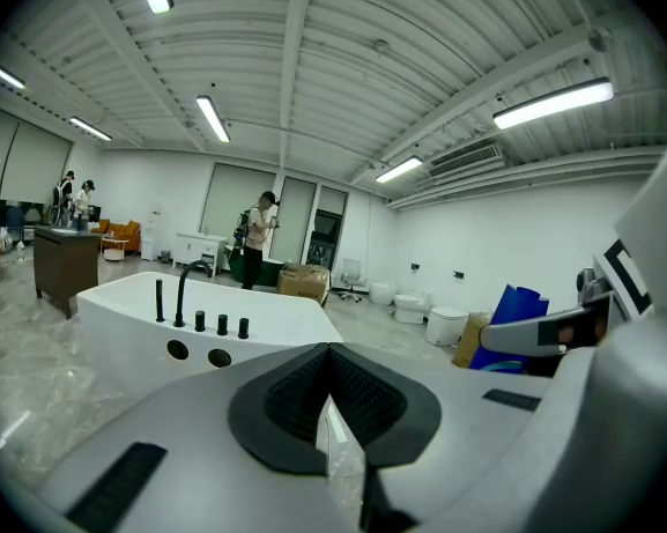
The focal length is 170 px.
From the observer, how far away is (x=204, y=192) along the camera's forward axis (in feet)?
10.983

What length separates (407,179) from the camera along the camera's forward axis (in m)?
3.541

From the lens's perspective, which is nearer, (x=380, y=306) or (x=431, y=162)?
(x=431, y=162)

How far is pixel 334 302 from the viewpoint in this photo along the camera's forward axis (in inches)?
138.39

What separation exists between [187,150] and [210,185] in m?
1.076

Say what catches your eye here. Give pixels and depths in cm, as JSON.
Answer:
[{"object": "bathtub", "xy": [274, 326], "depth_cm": 88.8}]

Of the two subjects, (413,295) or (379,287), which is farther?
(379,287)

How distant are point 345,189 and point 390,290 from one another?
2808 mm

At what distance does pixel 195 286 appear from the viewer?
1143 millimetres

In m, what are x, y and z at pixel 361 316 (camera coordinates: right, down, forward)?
(0.486, 0.871, 2.982)

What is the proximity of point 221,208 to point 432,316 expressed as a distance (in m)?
4.831

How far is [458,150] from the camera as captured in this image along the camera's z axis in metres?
2.075

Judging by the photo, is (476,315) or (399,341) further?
(399,341)

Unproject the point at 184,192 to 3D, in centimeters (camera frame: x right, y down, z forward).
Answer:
(-356.2, -176.6, 318.7)

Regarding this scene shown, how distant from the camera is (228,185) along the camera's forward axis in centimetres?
358.8

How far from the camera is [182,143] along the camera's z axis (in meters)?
2.808

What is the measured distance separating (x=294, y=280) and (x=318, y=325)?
1.786 m

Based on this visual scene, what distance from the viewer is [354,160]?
3258mm
